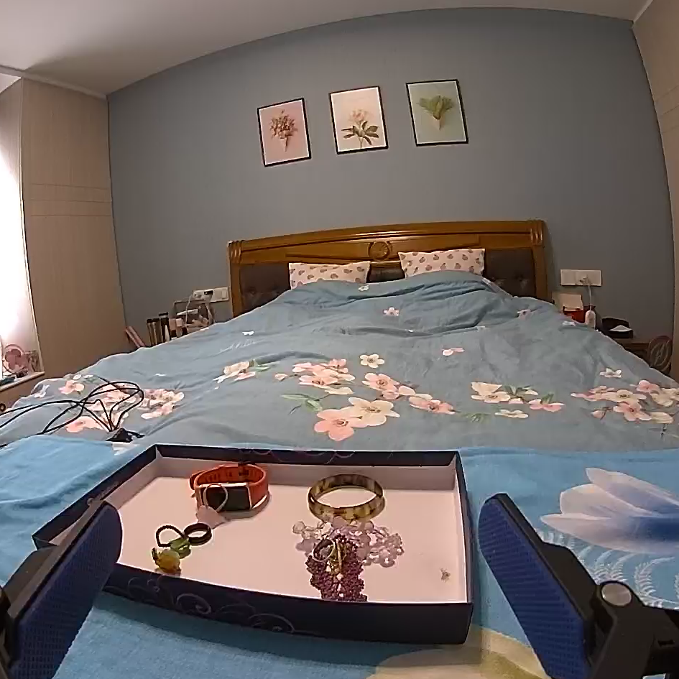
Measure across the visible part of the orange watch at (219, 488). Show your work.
True size ≈ 6.5 cm
Endpoints: (192, 488), (268, 488)
Size in pixels = 268 - 192 = 76 px
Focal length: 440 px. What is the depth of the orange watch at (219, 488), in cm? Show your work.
Depth = focal length · true size / size in pixels = 440 · 6.5 / 76 = 37.6 cm
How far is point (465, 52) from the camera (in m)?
1.838
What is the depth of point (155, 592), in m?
0.240
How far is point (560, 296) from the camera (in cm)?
207.9
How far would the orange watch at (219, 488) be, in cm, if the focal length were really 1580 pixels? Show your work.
Depth = focal length · true size / size in pixels = 1580 · 6.5 / 76 = 135.1 cm
